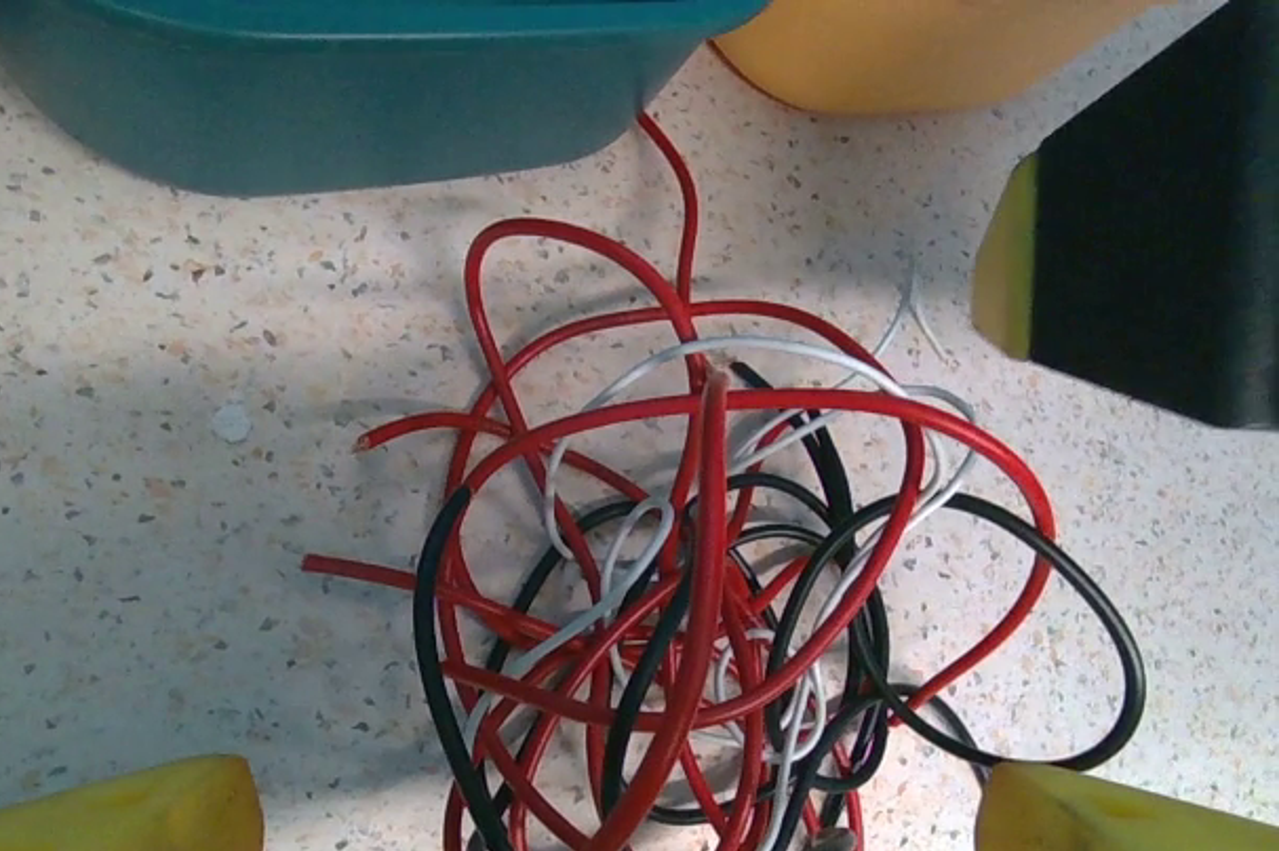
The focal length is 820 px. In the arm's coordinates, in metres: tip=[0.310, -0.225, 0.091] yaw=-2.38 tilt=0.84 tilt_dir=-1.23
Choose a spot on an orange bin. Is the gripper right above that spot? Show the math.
Orange bin: at (822, 53)
Where the gripper would land: (512, 786)
Error right in the image ≈ 0.079 m
Error up in the image ≈ 0.178 m
Image right, in the arm's axes = (cos(yaw), sin(yaw)) = (cos(-2.38), sin(-2.38)) = (-0.724, -0.690)
Image up, in the arm's axes = (-sin(yaw), cos(yaw)) = (0.690, -0.724)
Move = error right × image right + error up × image up = 0.079 × (-0.724, -0.690) + 0.178 × (0.690, -0.724) = (0.066, -0.183) m
New position = tip + move = (0.310, -0.225) + (0.066, -0.183) = (0.376, -0.408) m
Distance to move = √(0.066² + (-0.183)²) = 0.195 m
Lined up (within 0.02 m)? 0.195 ≥ 0.02, so no
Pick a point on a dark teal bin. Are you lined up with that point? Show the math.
Dark teal bin: at (213, 95)
Where the gripper would land: (512, 786)
Error right in the image ≈ -0.056 m
Error up in the image ≈ 0.105 m
Image right, in the arm's axes = (cos(yaw), sin(yaw)) = (cos(-2.38), sin(-2.38)) = (-0.724, -0.690)
Image up, in the arm's axes = (-sin(yaw), cos(yaw)) = (0.690, -0.724)
Move = error right × image right + error up × image up = -0.056 × (-0.724, -0.690) + 0.105 × (0.690, -0.724) = (0.113, -0.037) m
New position = tip + move = (0.310, -0.225) + (0.113, -0.037) = (0.423, -0.262) m
Distance to move = √(0.113² + (-0.037)²) = 0.119 m
Lined up (within 0.02 m)? 0.119 ≥ 0.02, so no
